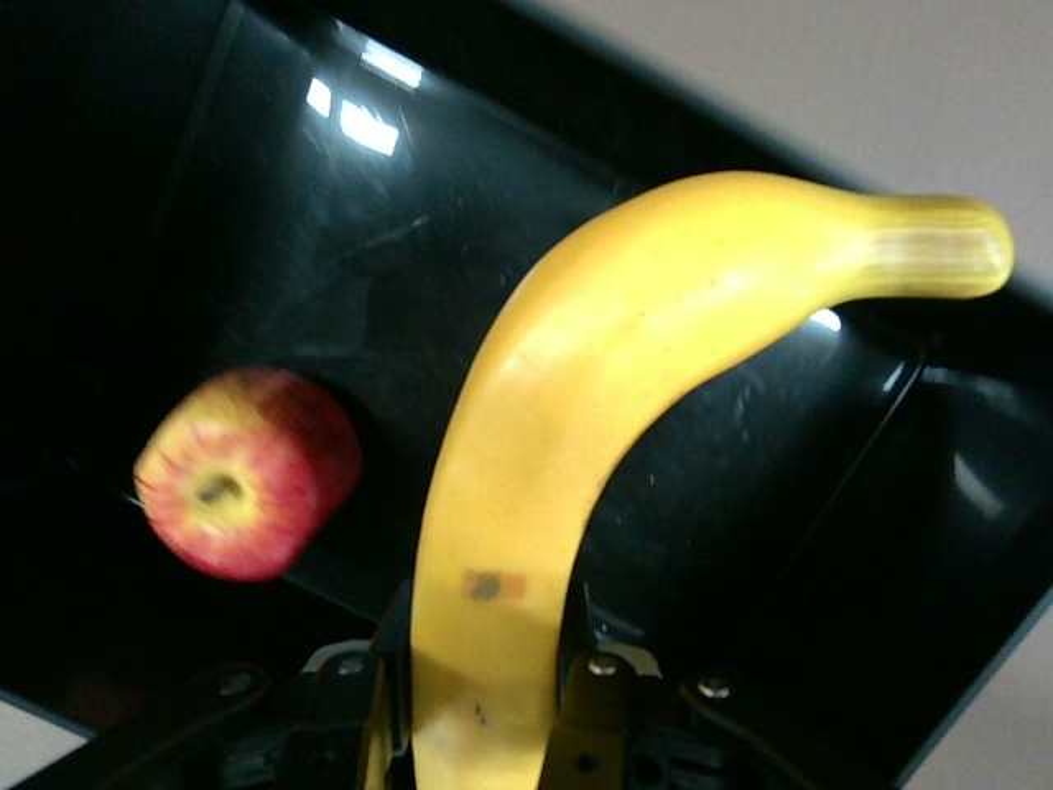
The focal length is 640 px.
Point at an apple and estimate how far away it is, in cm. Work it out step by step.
Location: (247, 476)
Edges: (176, 553), (317, 386)
Size in pixels = √((317 - 176)² + (553 - 386)²) = 219 px
Actual size ≈ 7.4 cm
Distance = focal length × actual size / size in pixels = 640 × 7.4 / 219 = 21.6 cm
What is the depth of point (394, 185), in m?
0.247
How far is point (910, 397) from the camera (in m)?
0.249
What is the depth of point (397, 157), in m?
0.245
